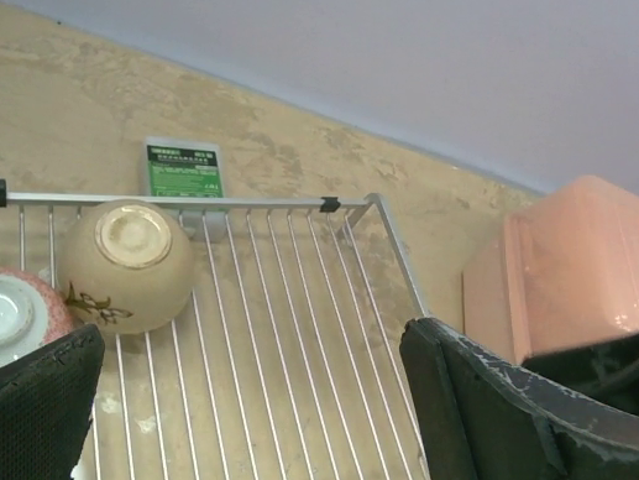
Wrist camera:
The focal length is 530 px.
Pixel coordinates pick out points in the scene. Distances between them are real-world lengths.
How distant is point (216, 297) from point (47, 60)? about 0.351 metres
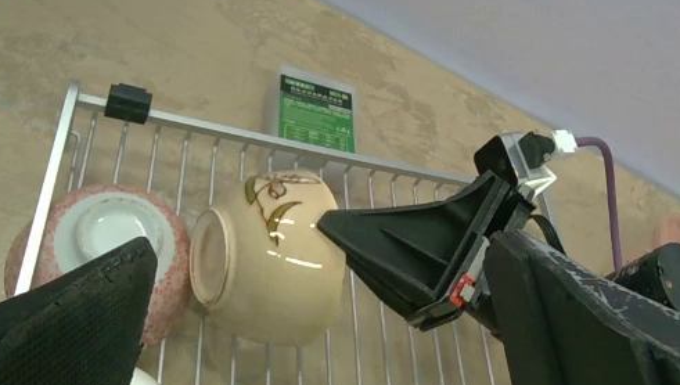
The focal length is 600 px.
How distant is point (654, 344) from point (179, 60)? about 0.554 metres
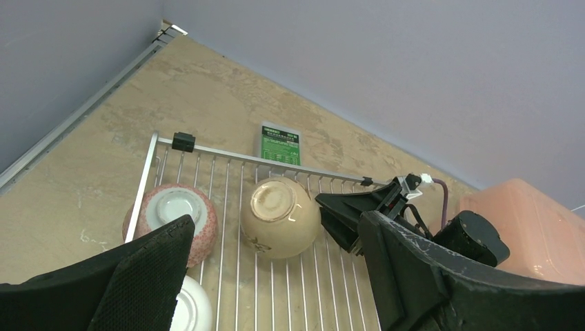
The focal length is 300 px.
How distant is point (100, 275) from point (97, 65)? about 0.569 metres
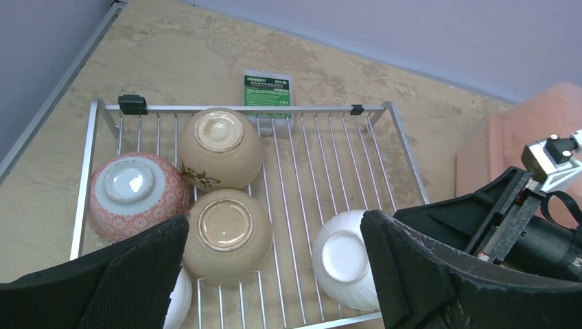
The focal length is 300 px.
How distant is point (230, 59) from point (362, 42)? about 0.291 metres
